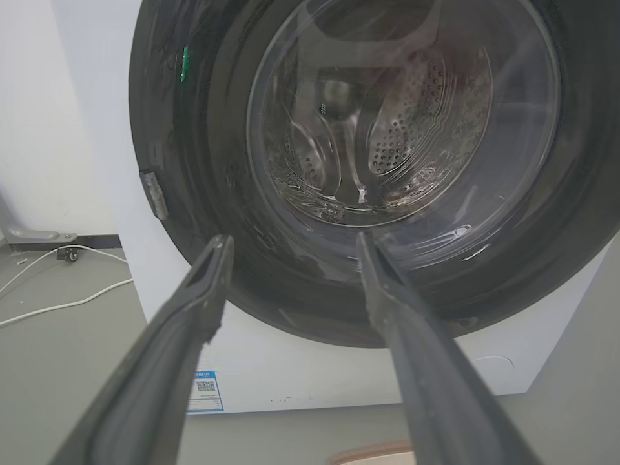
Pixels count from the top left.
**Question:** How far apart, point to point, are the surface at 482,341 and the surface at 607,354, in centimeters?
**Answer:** 43.0 cm

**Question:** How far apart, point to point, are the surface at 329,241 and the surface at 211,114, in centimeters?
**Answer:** 20.2 cm

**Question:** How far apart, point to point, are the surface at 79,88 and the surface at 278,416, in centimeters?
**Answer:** 54.9 cm

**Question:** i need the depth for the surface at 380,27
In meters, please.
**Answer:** 0.293 m

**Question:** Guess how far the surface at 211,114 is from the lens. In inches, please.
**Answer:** 11.0 in

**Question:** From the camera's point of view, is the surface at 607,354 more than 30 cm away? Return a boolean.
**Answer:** true

